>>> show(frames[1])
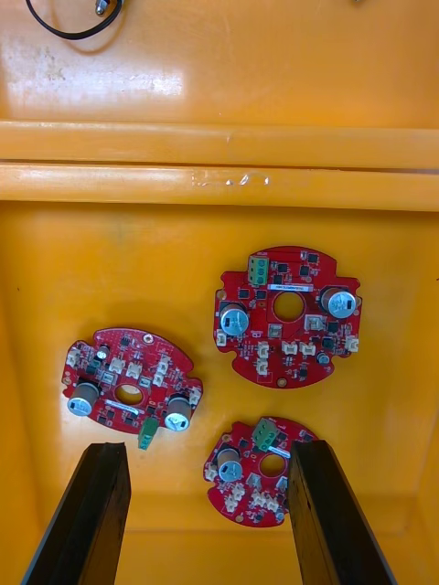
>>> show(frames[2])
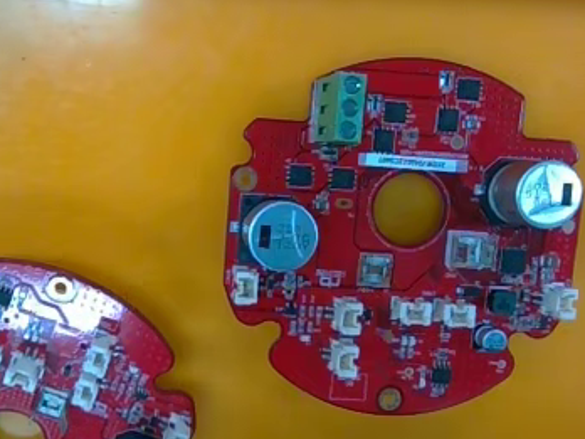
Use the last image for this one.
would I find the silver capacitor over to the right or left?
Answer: Right
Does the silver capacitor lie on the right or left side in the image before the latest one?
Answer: Right
